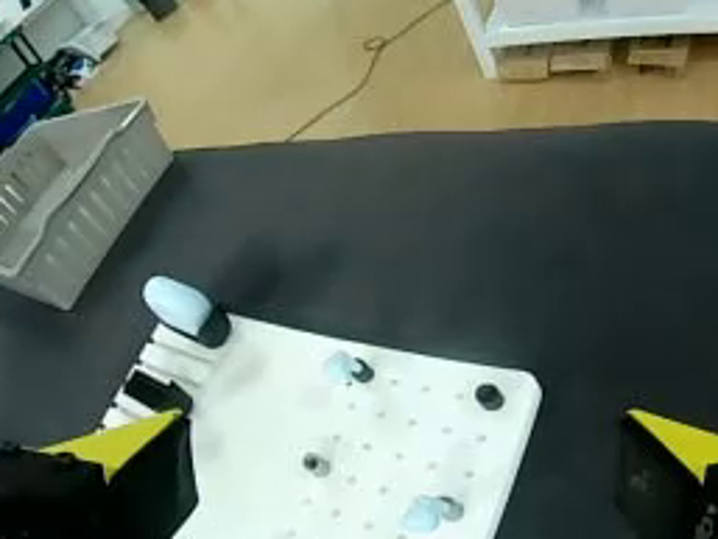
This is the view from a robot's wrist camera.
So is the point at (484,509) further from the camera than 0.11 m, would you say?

yes

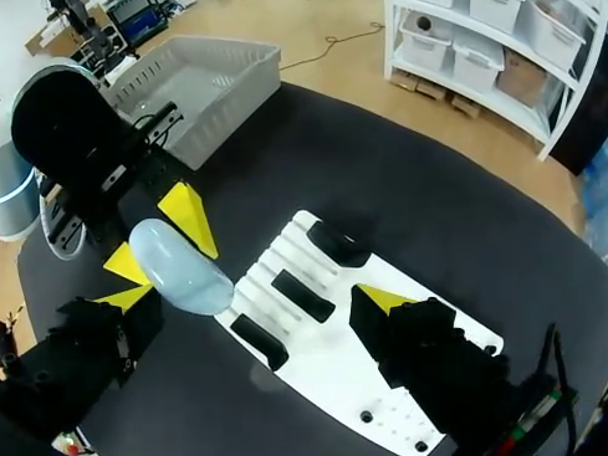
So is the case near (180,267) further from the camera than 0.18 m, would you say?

no

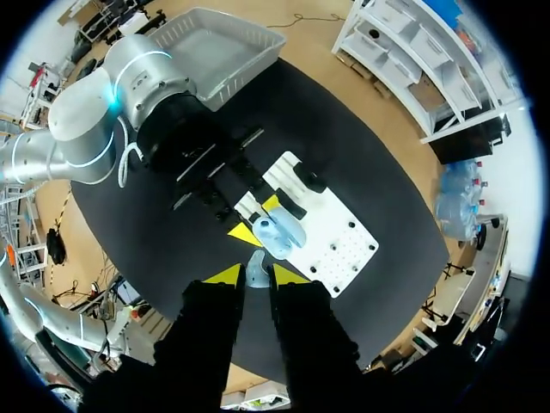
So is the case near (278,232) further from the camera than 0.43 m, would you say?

no

